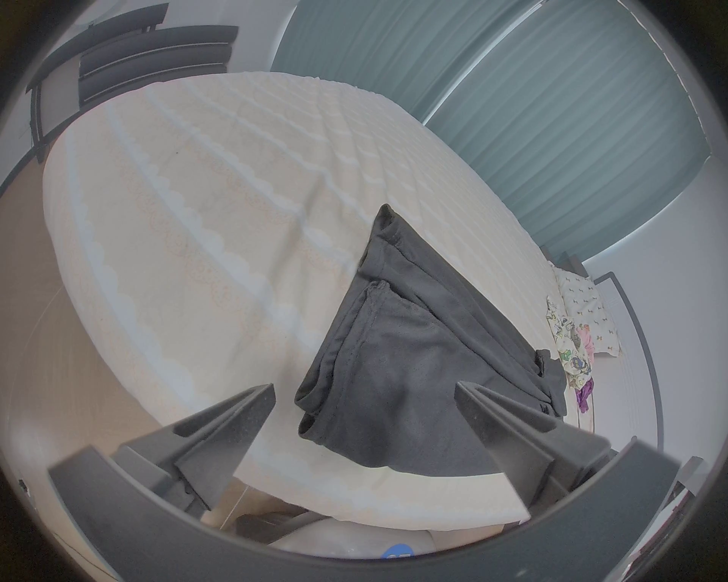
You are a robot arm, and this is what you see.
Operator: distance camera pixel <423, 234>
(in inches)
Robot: 10.6 inches.
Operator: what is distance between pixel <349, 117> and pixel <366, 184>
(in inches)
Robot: 11.6 inches.
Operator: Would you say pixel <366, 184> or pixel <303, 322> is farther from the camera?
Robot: Pixel <366, 184>.
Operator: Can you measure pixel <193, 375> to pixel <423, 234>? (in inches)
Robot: 11.4 inches.
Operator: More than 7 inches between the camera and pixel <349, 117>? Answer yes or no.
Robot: Yes.
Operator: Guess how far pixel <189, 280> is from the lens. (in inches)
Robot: 4.1 inches.
